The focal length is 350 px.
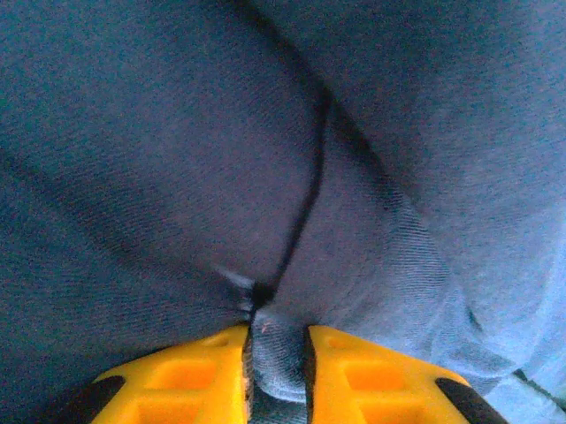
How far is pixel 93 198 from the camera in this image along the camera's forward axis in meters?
0.061

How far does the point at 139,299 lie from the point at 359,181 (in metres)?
0.055

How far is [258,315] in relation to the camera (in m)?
0.083

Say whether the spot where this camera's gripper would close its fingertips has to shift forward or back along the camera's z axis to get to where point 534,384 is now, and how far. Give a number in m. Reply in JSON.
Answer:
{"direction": "forward", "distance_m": 0.148}

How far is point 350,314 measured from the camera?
0.316 ft

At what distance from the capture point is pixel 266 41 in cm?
6.4

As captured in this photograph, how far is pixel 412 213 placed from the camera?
0.304ft

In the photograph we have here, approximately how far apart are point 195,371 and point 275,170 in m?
0.045

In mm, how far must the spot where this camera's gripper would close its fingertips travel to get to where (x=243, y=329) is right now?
15

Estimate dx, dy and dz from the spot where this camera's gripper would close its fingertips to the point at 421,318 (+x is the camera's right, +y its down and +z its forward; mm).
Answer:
(44, -2, 14)

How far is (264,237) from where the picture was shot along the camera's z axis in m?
0.076

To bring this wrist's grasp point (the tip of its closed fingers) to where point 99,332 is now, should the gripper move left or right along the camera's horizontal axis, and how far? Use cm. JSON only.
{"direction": "left", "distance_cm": 3.5}

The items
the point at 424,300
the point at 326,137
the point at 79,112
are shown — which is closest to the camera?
the point at 79,112

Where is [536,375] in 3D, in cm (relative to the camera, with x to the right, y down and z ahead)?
(17.7, 11.0, 23.5)

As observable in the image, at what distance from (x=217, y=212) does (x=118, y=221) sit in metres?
0.019

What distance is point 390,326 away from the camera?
10.4 centimetres

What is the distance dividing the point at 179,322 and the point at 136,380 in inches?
0.54

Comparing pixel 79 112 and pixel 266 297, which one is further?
pixel 266 297

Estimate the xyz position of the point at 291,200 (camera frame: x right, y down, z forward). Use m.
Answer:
(0.003, -0.003, 0.077)

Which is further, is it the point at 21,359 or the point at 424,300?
the point at 424,300

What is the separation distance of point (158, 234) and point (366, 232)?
5.0 centimetres

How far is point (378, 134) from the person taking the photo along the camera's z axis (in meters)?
0.074

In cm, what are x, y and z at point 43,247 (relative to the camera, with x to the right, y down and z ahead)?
(-4.2, 0.6, 6.1)

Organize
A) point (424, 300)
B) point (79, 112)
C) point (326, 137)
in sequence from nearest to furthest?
1. point (79, 112)
2. point (326, 137)
3. point (424, 300)

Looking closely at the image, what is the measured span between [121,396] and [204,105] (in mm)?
52

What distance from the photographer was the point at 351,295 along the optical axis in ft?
0.302

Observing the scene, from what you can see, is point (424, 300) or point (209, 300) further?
point (424, 300)
